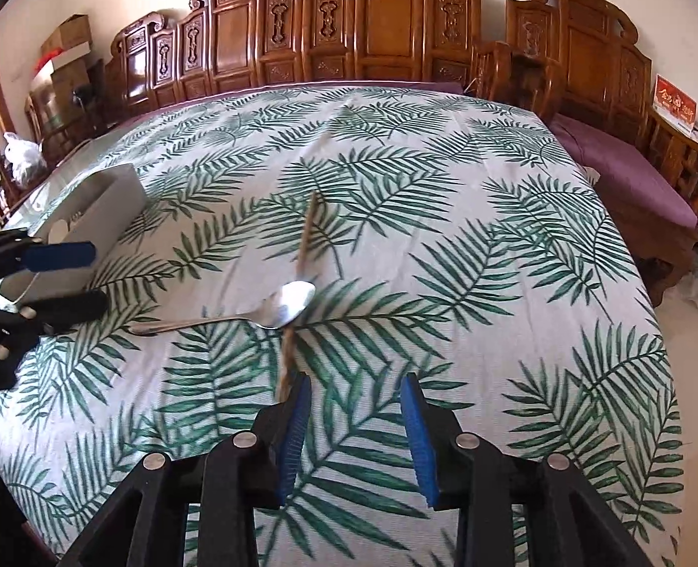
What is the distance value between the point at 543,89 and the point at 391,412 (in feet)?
2.540

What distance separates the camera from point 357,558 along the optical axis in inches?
3.78

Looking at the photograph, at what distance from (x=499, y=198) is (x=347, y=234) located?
0.152 m

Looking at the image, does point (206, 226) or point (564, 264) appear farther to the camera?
point (206, 226)

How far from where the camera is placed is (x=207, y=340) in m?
0.177

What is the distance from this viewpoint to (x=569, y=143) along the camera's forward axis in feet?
1.875

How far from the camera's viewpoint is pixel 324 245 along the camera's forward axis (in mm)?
225

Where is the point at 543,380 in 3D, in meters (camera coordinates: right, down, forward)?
(0.112, 0.054, 0.146)

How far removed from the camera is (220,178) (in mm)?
309

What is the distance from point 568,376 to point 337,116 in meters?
0.428

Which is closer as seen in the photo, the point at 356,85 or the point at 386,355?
the point at 386,355

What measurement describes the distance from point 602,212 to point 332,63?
1171 millimetres

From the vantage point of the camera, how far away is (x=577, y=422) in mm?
125

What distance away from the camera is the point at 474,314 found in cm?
17.8

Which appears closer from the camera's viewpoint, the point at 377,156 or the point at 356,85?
the point at 377,156

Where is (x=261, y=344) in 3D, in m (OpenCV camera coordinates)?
(-0.052, 0.035, 0.174)

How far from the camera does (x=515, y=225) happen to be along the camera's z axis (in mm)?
234
